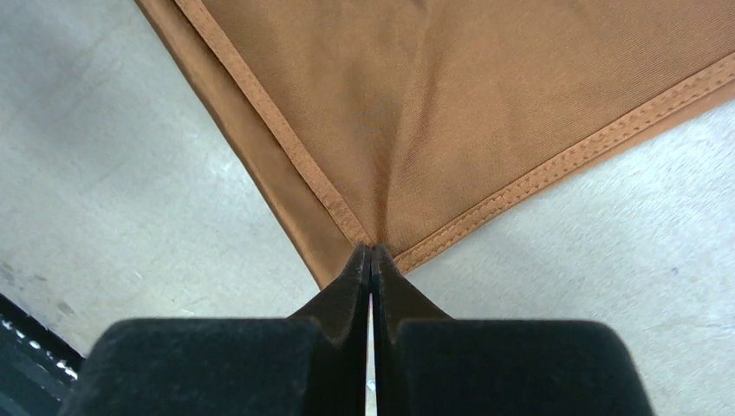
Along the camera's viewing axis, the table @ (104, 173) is 17 cm out.
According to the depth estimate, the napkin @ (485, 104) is 14 cm from the camera.
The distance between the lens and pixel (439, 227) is 16 cm.
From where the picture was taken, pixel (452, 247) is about 16 cm away.
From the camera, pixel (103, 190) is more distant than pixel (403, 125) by 3 cm.
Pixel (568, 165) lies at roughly 15 cm from the camera.
